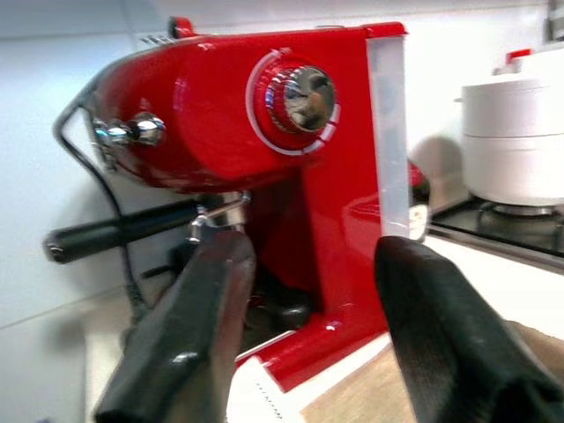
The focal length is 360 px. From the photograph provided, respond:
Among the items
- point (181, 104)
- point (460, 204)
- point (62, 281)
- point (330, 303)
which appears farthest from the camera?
point (460, 204)

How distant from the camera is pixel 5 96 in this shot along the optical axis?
334 mm

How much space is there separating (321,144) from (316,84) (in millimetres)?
46

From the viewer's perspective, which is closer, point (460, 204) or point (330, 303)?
point (330, 303)

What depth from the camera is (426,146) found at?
2.069ft

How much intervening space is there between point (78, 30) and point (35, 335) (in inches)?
12.83

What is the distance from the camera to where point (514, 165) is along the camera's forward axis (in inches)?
17.77

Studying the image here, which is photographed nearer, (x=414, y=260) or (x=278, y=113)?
(x=414, y=260)

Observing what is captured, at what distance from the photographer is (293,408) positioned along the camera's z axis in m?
0.241

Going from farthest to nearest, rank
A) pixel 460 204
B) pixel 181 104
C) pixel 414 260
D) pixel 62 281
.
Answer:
pixel 460 204 > pixel 62 281 > pixel 181 104 > pixel 414 260

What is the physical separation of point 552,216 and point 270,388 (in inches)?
17.97

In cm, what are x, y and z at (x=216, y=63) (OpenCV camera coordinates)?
(-3.8, -8.5, 20.0)

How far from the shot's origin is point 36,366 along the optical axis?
38.8 cm

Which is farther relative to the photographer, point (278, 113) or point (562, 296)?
point (562, 296)

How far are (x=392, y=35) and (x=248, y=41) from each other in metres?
0.123

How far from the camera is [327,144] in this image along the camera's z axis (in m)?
0.256

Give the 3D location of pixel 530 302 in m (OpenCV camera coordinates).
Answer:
(0.232, 0.085, 0.331)

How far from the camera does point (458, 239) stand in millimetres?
476

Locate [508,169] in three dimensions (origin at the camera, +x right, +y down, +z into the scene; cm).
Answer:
(29.4, -5.7, 45.8)

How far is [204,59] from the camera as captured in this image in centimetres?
19.6

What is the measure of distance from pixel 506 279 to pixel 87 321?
465mm

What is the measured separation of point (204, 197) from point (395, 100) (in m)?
0.177

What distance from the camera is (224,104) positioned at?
20.6 cm
